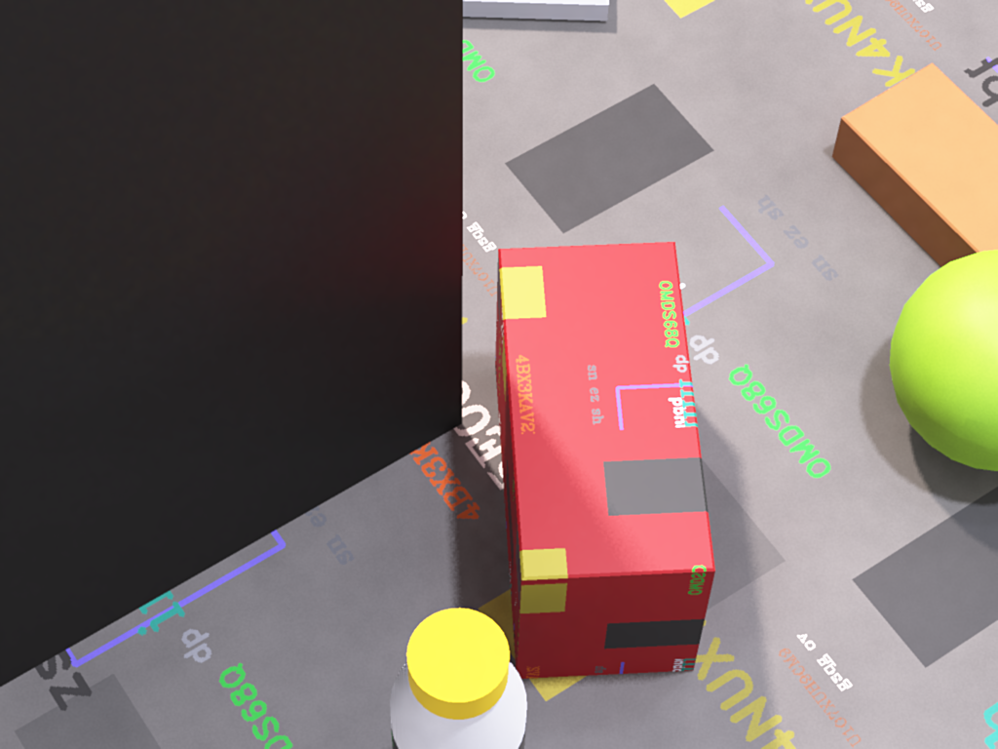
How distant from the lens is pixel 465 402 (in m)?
0.83

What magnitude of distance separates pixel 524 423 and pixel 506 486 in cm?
5.8

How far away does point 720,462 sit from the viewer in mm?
818

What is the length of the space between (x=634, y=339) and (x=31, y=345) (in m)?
0.22

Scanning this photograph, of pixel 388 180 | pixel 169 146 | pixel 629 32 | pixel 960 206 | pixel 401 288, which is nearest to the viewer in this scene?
pixel 169 146

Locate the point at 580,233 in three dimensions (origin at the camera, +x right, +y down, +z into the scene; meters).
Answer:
(0.032, -0.055, 0.871)

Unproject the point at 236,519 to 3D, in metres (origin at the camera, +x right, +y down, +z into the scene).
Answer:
(-0.092, 0.051, 0.777)

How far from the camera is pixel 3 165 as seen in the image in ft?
1.84

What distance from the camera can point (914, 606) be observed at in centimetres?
78.9

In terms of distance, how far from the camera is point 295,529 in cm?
80.1

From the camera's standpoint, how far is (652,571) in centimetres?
70.6

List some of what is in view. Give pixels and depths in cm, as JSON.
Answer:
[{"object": "box", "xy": [600, 461], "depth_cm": 72.7}]

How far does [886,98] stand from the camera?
87.4cm

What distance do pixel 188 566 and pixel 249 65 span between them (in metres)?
0.25

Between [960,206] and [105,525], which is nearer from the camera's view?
[105,525]

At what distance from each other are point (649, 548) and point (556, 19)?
0.30 metres

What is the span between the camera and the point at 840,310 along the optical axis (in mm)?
854

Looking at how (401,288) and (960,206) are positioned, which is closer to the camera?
(401,288)
